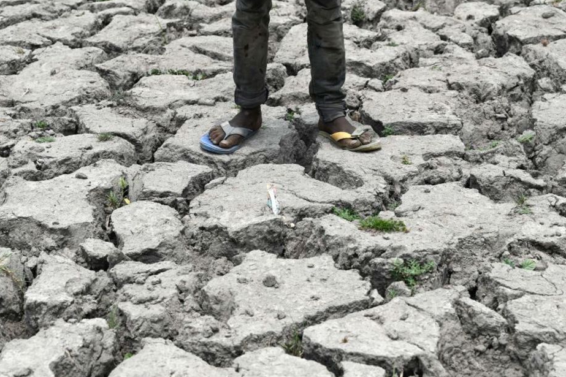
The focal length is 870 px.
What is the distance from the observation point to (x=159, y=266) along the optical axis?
10.6ft

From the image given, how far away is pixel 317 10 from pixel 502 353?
1.74 m

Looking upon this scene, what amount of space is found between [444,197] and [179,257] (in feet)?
3.67

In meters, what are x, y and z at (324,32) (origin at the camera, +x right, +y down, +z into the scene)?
(0.18, -0.69, 3.86)

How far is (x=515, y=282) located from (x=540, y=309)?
19cm

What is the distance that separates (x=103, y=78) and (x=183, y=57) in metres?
0.51

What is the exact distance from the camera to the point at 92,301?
3046 millimetres

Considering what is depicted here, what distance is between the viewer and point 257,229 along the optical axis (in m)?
3.41

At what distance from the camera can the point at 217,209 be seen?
355 cm

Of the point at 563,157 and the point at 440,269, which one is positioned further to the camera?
the point at 563,157

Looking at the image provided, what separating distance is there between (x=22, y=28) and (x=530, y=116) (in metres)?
3.18

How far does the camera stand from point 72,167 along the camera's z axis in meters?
3.97

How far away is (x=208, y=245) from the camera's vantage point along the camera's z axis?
11.2 feet

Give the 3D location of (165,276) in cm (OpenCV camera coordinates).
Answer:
(-42, 32, 315)

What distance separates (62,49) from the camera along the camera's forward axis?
17.1 feet

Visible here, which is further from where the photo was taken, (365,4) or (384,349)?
(365,4)

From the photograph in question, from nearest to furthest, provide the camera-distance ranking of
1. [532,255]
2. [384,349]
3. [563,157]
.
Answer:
[384,349] < [532,255] < [563,157]

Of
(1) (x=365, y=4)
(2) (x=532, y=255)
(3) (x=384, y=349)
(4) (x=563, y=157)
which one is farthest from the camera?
(1) (x=365, y=4)

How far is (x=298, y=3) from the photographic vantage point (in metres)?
5.92

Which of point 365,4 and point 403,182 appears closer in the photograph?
point 403,182

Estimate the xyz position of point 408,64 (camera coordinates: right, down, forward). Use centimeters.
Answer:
(72, -71, 500)

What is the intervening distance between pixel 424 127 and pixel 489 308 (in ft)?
4.69

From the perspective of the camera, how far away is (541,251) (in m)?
3.29
